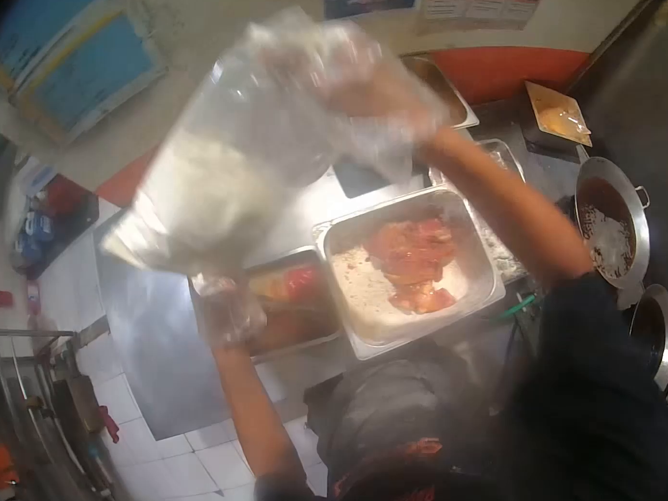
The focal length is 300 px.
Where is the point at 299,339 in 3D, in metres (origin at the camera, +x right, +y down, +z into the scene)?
(-0.081, 0.199, 0.642)

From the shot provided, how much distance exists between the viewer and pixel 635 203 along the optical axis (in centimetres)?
68.4

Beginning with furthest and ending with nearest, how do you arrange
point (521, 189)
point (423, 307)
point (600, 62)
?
1. point (600, 62)
2. point (423, 307)
3. point (521, 189)

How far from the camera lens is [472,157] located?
0.653ft

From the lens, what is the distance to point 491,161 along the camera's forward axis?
203 millimetres

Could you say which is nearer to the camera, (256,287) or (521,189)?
(521,189)

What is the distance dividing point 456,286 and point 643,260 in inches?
33.99

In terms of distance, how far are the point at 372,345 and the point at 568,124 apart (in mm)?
1270

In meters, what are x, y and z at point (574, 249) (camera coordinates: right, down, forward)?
(0.231, -0.004, 0.217)

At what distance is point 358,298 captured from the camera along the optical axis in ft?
2.16

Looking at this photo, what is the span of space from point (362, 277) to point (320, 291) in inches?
4.27

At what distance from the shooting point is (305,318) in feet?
2.05

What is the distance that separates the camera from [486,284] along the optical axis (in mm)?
582

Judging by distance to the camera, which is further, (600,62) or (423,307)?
(600,62)

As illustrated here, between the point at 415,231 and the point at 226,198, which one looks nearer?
the point at 226,198

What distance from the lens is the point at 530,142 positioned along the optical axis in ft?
3.21

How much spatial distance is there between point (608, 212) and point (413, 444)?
107.3 cm

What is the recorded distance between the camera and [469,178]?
214 millimetres

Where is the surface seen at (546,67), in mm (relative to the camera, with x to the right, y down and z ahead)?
(776, -732, 749)

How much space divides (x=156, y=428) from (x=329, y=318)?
20.29 inches

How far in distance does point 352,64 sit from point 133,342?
30.77 inches

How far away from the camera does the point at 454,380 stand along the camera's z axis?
43.2 centimetres

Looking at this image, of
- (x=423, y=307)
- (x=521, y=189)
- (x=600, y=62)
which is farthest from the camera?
(x=600, y=62)
